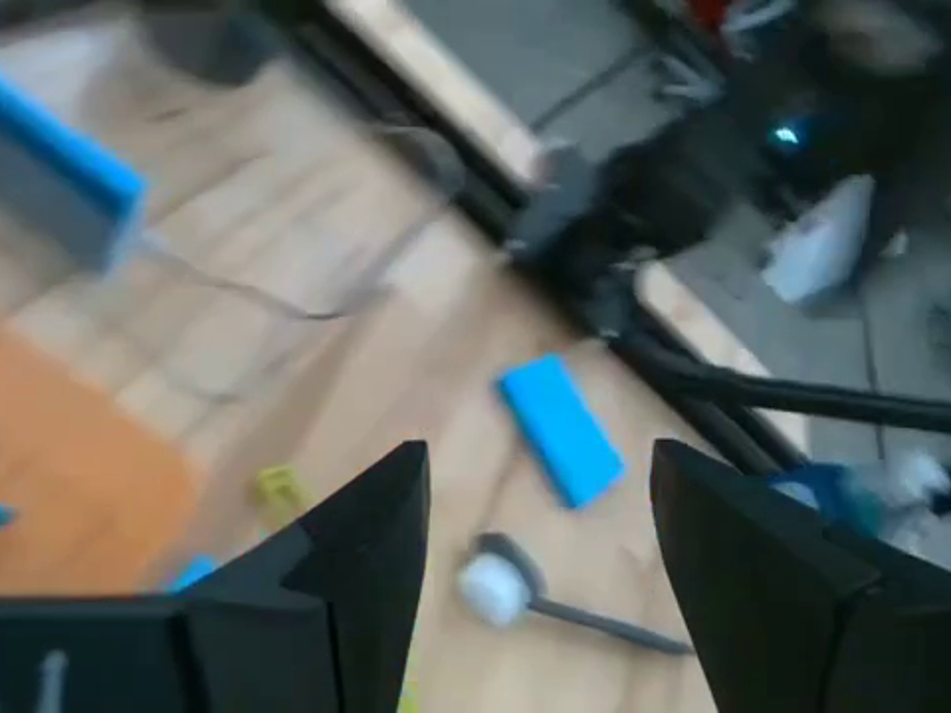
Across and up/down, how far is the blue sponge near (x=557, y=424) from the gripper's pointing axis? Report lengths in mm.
The sideways and vertical offset from the gripper's axis to the blue sponge near (x=557, y=424) is 39 mm right and 141 mm down.
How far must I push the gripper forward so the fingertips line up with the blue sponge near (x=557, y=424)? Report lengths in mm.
315 mm.
